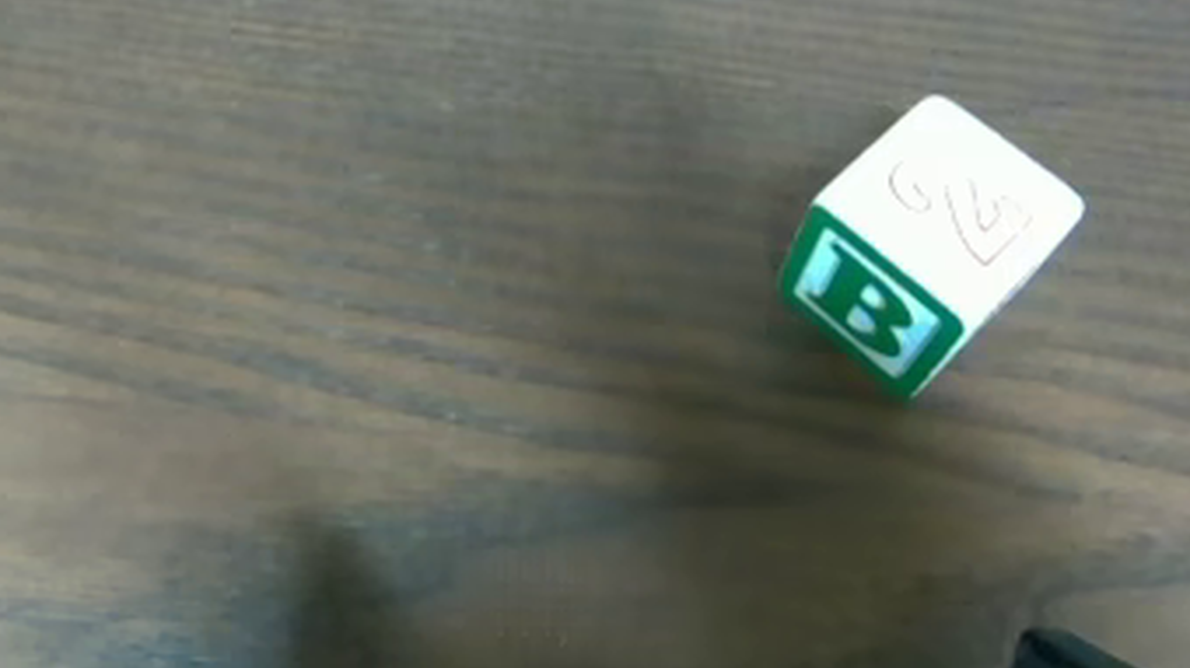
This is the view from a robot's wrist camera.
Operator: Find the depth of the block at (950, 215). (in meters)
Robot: 0.172m
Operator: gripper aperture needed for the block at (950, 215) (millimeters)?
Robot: 41mm
